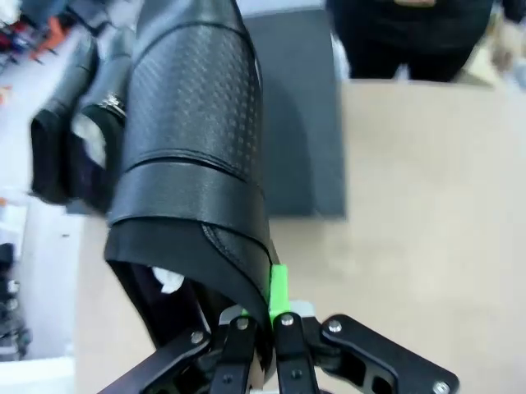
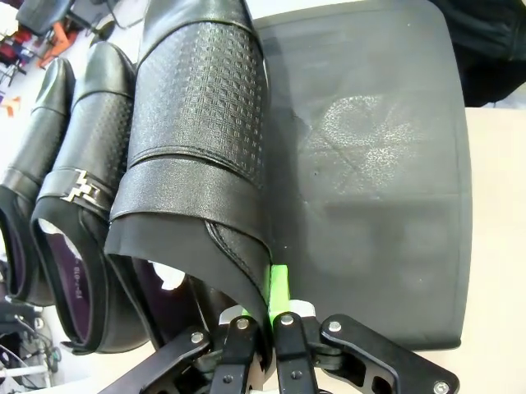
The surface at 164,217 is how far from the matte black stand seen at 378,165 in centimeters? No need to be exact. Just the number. 14
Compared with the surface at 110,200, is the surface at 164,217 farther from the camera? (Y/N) N
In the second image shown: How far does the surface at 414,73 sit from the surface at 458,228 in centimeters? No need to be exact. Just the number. 11
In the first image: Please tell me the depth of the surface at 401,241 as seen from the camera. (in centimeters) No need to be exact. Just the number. 33
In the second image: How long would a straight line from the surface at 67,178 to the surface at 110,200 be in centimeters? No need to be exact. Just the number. 4
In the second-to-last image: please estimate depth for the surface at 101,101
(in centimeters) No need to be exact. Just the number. 29
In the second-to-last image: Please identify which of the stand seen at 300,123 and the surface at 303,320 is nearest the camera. surface at 303,320
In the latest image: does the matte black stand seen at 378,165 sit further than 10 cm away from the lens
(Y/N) Y
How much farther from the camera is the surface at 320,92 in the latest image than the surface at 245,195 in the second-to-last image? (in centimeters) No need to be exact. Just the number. 8
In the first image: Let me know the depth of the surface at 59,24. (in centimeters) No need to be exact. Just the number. 229
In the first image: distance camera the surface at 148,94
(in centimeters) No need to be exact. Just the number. 12
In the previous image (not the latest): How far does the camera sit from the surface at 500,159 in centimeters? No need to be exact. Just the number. 32
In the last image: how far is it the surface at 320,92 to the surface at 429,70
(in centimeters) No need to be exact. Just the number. 8
